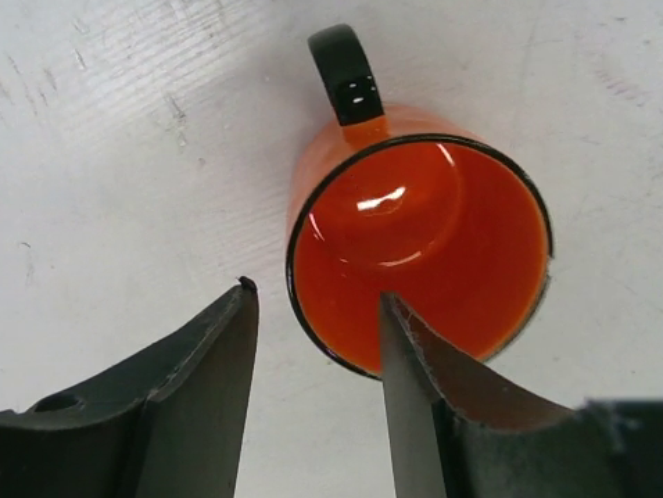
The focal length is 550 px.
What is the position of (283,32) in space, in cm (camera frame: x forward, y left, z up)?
(22.2, 2.0, 8.9)

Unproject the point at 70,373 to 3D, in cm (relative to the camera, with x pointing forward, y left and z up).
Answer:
(27.9, 13.4, -6.4)

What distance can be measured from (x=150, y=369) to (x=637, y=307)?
0.279 m

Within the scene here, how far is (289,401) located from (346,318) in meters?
0.112

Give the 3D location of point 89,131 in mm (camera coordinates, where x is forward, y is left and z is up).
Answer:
(232, 104, 50)

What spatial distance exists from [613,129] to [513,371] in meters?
0.135

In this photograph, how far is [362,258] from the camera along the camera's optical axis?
262 millimetres

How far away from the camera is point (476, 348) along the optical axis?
194 mm

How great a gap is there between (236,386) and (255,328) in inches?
1.19

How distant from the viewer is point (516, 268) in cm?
19.1

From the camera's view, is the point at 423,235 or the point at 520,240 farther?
the point at 423,235

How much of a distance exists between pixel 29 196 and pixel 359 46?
16.8 centimetres

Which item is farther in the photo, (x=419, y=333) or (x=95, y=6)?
(x=95, y=6)

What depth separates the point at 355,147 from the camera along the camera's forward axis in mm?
162

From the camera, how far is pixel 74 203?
0.244m

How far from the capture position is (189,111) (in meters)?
0.232

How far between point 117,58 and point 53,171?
0.058 m

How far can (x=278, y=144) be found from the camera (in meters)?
0.240

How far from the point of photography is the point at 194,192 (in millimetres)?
246

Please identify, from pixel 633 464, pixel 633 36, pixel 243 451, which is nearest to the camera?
pixel 633 464

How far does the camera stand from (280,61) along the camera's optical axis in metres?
0.226

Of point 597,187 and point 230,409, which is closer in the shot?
point 230,409

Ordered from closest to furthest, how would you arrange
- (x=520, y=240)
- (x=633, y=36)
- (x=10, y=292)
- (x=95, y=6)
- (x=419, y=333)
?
1. (x=419, y=333)
2. (x=520, y=240)
3. (x=95, y=6)
4. (x=633, y=36)
5. (x=10, y=292)
